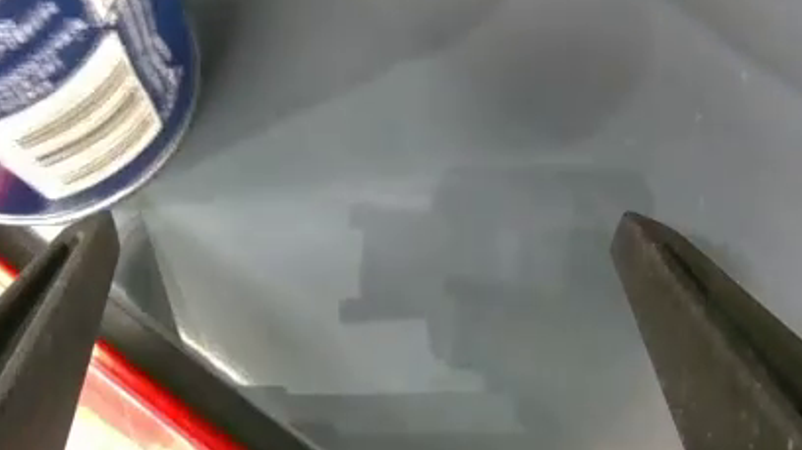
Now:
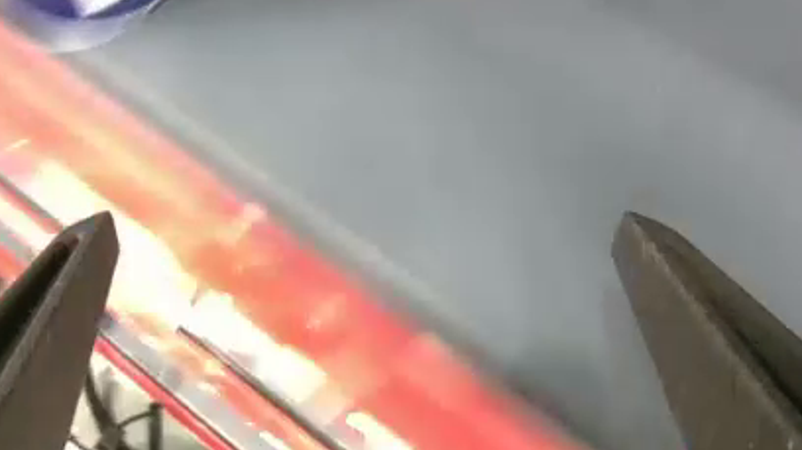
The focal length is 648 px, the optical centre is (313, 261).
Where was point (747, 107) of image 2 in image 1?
out of view
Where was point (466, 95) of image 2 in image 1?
[610, 300]
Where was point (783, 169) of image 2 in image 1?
out of view
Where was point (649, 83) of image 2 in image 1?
out of view
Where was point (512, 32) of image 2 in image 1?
[670, 179]
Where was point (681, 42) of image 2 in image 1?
out of view
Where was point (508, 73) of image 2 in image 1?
hidden
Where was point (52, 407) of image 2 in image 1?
on the gripper
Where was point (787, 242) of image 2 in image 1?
out of view
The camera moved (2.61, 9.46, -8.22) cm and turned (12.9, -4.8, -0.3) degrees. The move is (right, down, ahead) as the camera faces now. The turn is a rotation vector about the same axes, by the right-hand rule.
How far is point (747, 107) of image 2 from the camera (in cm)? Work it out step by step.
Same point in image 1: out of view, so can't triangulate
Depth ≈ 21.4 cm
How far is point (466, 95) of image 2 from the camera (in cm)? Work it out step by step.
Same point in image 1: (610, 300)
Lens distortion: small
Without the rotation = (610, 300) rotated by (-12.9, 4.8, 0.3) degrees = (692, 458)
Shift in y = 458 - 95 = 363 px
Pixels from centre = 458 - 261 = 197 px
Depth = (focal length × move down - pixels from centre × move ahead) / shift = (648 × 9.46 - 197 × (-8.22)) / 363 = (6130.08 - (-1619.34)) / 363 = 7749.42 / 363 = 21.3 cm
